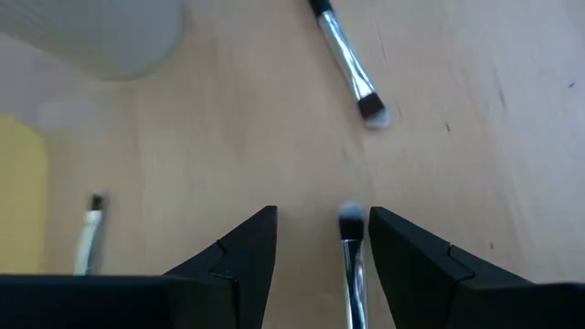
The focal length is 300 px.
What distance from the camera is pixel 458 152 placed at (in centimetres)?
11.3

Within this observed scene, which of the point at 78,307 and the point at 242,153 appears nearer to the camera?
the point at 78,307

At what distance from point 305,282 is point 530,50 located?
0.128 metres

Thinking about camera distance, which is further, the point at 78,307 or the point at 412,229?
the point at 412,229

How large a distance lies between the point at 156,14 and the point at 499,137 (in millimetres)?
141

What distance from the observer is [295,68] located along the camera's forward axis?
0.126 metres

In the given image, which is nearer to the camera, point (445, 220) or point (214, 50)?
point (445, 220)

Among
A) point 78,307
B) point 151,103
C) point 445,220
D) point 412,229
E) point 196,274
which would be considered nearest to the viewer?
point 78,307

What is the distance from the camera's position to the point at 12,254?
0.119 meters

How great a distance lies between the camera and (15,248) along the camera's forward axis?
120mm

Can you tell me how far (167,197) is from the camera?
12.0 cm

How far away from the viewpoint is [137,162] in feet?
0.408

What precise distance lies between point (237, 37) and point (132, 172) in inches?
2.92

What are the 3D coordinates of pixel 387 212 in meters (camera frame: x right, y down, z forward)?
(0.031, 0.015, 0.099)

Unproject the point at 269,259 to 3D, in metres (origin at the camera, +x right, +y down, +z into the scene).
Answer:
(-0.008, 0.027, 0.088)

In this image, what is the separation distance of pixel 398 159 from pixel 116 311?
0.336ft

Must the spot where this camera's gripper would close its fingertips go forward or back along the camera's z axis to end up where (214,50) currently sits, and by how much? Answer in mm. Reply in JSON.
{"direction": "forward", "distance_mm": 22}

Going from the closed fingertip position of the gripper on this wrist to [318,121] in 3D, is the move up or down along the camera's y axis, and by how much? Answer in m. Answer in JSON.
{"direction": "up", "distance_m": 0.038}

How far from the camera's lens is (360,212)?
0.112 meters

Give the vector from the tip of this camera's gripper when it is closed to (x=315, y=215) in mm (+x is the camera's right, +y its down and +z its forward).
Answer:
(-2, -1, 4)

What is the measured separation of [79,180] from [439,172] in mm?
148

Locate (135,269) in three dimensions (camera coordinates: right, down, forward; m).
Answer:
(-0.063, 0.040, 0.115)

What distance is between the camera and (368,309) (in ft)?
0.344

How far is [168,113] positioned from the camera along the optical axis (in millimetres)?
128

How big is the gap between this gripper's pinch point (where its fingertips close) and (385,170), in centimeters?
3.1

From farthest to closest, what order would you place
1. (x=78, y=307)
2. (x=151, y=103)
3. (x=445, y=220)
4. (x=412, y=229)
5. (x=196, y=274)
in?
(x=151, y=103), (x=445, y=220), (x=412, y=229), (x=196, y=274), (x=78, y=307)

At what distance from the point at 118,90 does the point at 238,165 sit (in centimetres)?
6.7
